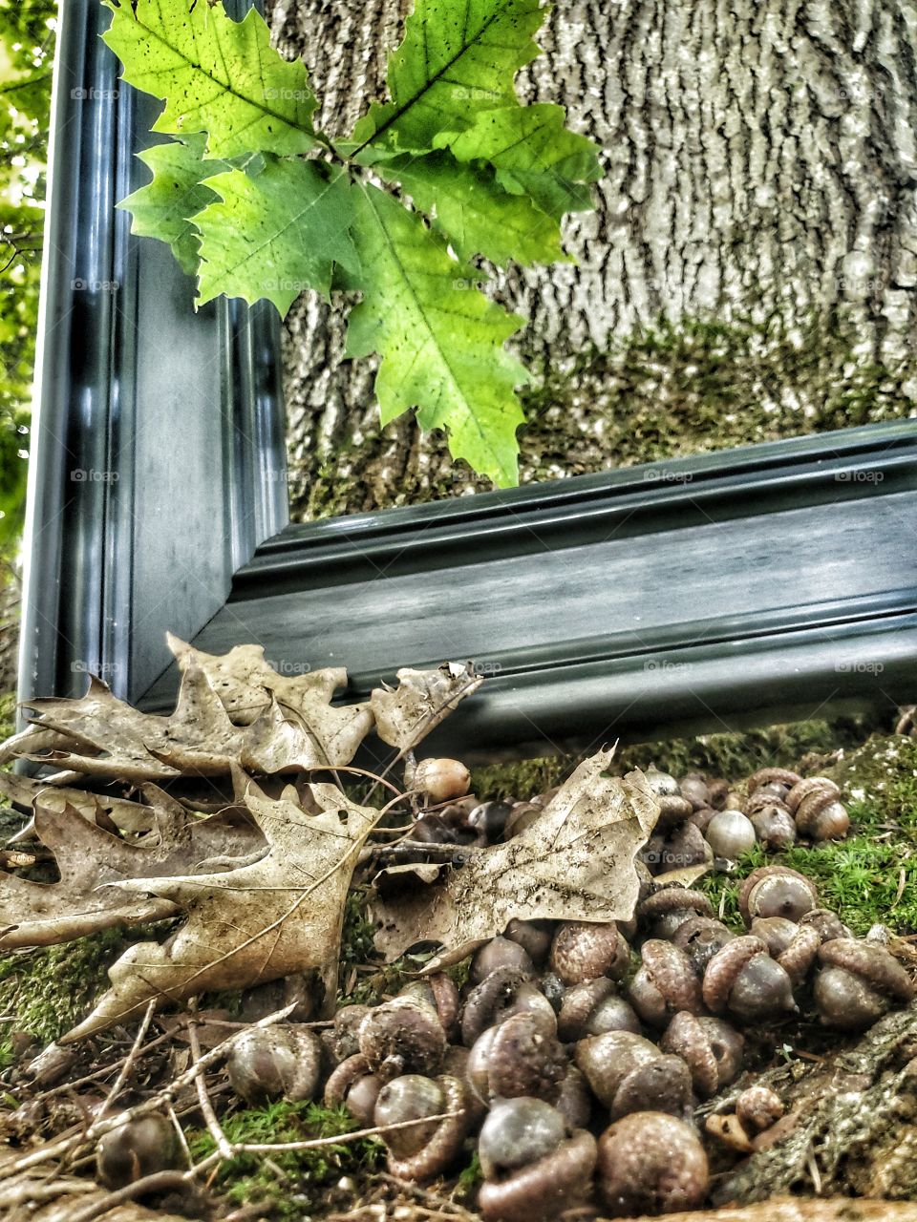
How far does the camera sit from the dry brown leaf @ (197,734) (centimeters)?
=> 34.3 cm
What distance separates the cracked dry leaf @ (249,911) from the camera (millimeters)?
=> 267 mm
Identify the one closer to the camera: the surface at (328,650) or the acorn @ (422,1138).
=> The acorn @ (422,1138)
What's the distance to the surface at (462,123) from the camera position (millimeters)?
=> 368 mm
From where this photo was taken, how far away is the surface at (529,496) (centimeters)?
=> 40.4 cm
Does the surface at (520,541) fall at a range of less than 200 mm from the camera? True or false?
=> False
